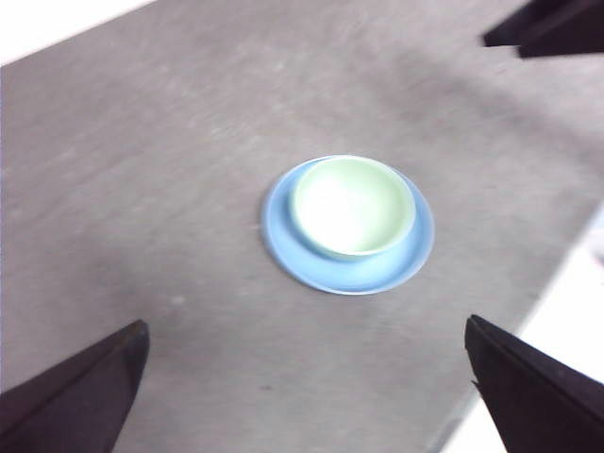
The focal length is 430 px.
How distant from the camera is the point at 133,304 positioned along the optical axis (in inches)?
18.29

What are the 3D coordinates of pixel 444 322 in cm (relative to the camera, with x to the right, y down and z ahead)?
(15.0, 10.6, 47.5)

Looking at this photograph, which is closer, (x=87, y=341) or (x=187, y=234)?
(x=87, y=341)

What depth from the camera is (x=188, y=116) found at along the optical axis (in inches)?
24.60

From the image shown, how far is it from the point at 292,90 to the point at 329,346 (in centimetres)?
40.6

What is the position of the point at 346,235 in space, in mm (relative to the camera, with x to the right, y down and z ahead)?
(46, 10, 519)

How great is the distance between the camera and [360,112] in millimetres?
651

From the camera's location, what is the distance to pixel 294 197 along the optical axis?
1.606 feet

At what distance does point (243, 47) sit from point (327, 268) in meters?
0.435

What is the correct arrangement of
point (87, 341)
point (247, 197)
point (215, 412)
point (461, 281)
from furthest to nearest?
point (247, 197) → point (461, 281) → point (87, 341) → point (215, 412)

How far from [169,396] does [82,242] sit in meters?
0.215

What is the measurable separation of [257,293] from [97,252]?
19.2 cm

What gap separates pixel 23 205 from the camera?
527 millimetres

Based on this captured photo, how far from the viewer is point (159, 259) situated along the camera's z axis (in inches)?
19.52

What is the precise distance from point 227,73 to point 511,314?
1.746 feet

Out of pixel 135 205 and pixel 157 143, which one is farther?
pixel 157 143

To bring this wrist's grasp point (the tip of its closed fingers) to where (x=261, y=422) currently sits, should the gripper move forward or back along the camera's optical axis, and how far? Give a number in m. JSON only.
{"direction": "forward", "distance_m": 0.285}

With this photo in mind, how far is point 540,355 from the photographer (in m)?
0.097

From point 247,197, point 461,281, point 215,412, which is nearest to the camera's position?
point 215,412

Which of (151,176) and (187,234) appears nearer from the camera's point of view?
(187,234)

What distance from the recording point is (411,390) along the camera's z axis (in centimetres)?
43.3

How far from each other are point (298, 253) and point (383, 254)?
10.1cm

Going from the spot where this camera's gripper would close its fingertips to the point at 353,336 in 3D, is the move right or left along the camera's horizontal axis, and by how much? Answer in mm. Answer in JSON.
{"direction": "right", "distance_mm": 47}

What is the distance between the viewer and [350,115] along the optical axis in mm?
646

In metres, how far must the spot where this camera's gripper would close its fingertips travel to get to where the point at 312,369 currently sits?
0.336

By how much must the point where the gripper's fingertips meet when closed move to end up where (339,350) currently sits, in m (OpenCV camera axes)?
(0.031, 0.100, 0.327)

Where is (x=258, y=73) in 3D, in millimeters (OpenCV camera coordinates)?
(-81, -246, 685)
